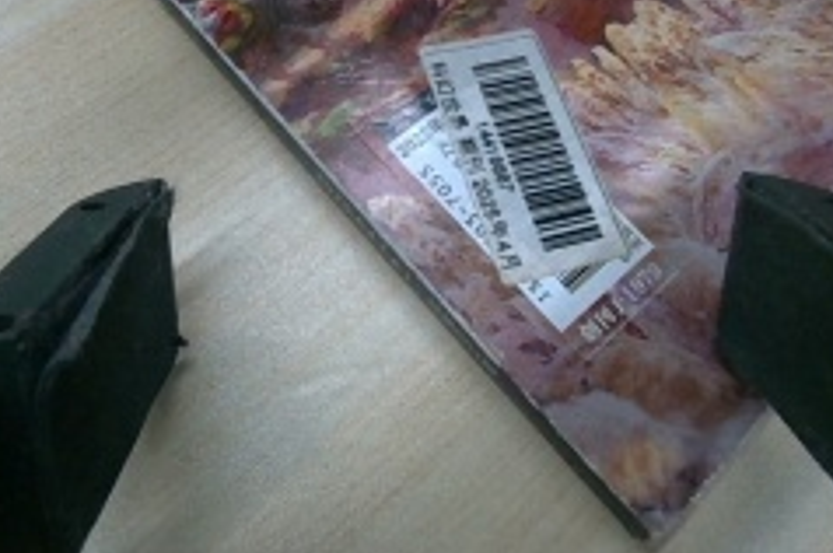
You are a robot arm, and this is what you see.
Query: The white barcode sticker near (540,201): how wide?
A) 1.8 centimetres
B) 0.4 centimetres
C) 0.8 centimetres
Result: A
